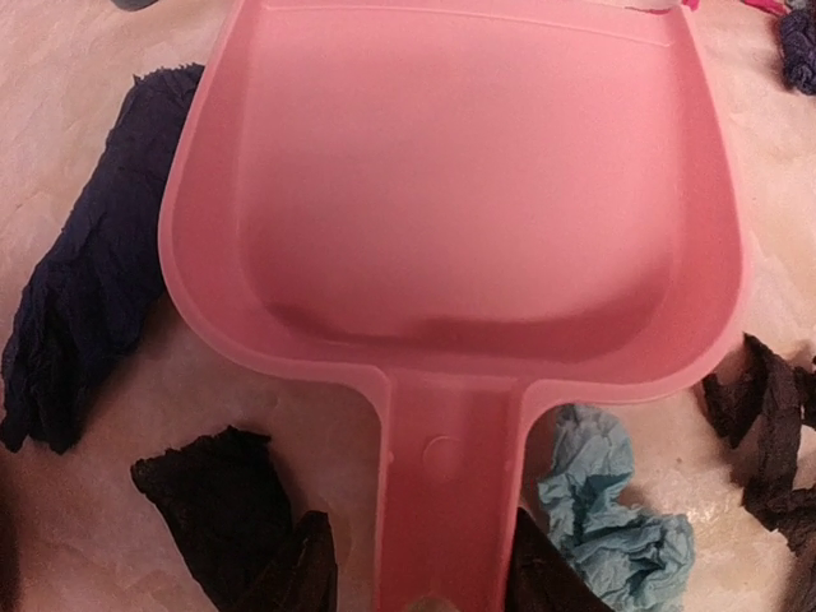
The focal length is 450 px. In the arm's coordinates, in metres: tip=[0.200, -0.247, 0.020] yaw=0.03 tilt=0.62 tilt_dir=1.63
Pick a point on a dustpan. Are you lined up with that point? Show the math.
Dustpan: pixel (454, 209)
Where the gripper would land if lowered straight down: (414, 529)
Offset right in the picture ≈ 0.012 m
Offset up in the picture ≈ 0.078 m
Picture right, in the arm's axes = (cos(yaw), sin(yaw)) = (cos(0.03), sin(0.03)) = (1.000, 0.030)
Picture up, in the arm's axes = (-sin(yaw), cos(yaw)) = (-0.030, 1.000)
Move = offset right × picture right + offset up × picture up = 0.012 × (1.000, 0.030) + 0.078 × (-0.030, 1.000) = (0.010, 0.078) m
Goal = tip + move = (0.200, -0.247) + (0.010, 0.078) = (0.210, -0.169) m
Distance to move = √(0.010² + 0.078²) = 0.079 m
Lined up (within 0.02 m)? 0.079 ≥ 0.02, so no
